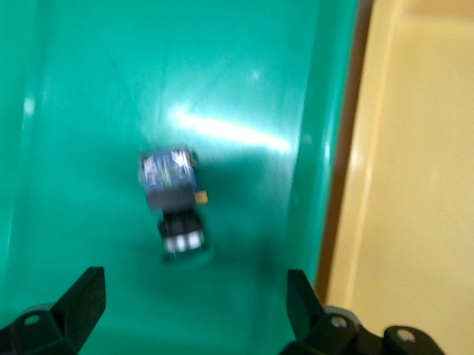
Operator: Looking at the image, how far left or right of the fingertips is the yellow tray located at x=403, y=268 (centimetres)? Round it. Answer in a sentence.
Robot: Centering the tool tip on the yellow tray located at x=403, y=268 calls for a sideways translation of 15 centimetres to the right.
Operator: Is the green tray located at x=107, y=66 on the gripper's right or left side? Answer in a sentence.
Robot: With respect to the fingers, the green tray located at x=107, y=66 is located on the left.
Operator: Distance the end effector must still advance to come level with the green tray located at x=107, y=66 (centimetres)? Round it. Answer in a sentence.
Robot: Along where the gripper points, the separation between its tips and the green tray located at x=107, y=66 is 9 centimetres.
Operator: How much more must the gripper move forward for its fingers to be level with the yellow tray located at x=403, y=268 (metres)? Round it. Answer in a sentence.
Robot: The approach-axis offset between the TCP and the yellow tray located at x=403, y=268 is 0.06 metres.
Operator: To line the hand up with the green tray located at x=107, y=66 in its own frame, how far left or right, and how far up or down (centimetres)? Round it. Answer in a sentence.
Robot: The in-plane displacement from the gripper axis to the green tray located at x=107, y=66 amounts to 7 centimetres to the left and 12 centimetres up.
